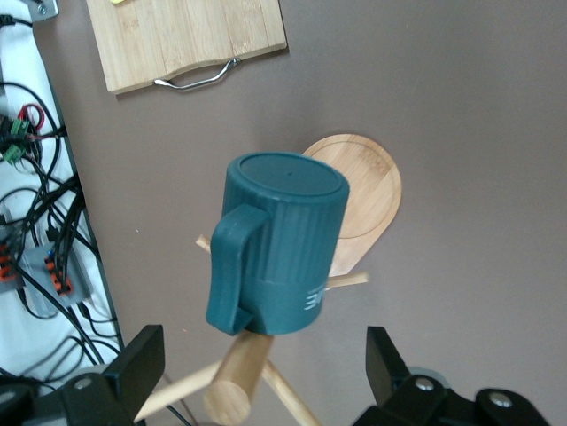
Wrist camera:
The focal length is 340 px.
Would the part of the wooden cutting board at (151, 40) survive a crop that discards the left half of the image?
No.
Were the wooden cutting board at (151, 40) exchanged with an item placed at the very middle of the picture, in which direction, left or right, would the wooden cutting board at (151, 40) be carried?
Right.
